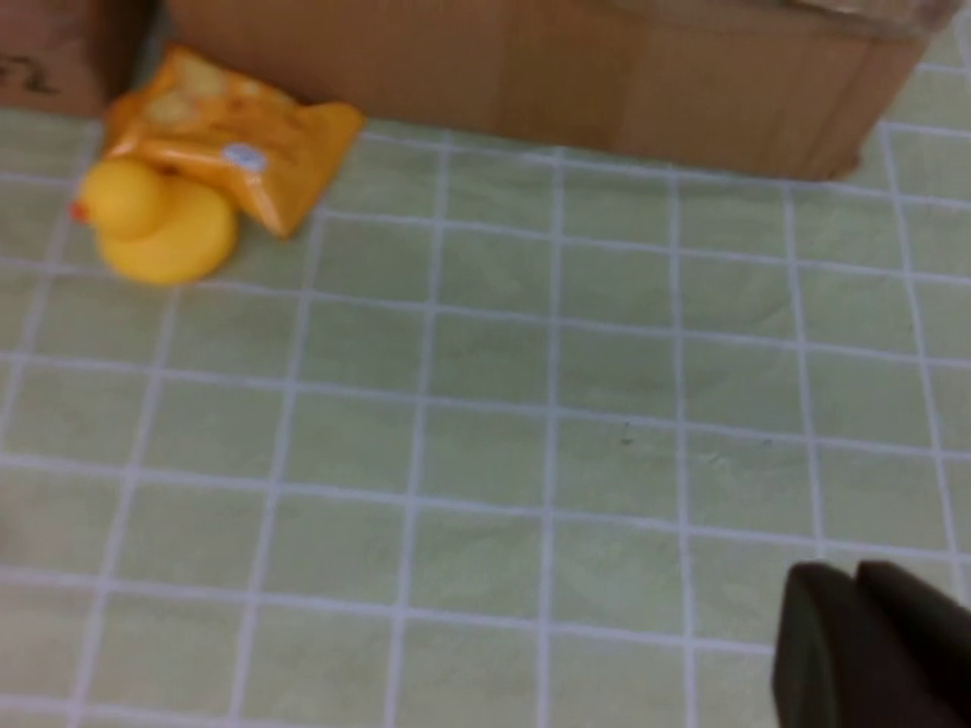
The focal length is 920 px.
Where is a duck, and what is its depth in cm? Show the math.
Location: (167, 231)
Edge pixels: (133, 279), (171, 175)
Size in pixels = √((171 − 133)² + (279 − 175)²) = 111 px
Physical size ≈ 4.3 cm
Depth = focal length × physical size ÷ size in pixels = 920 × 4.3 ÷ 111 = 35.6 cm
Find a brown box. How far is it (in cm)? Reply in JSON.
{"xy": [760, 87], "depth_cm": 35.7}
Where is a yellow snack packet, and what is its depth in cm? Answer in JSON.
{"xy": [204, 122], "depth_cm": 36.6}
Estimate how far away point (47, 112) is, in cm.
39.0
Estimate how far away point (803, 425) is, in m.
0.356
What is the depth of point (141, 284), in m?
0.360
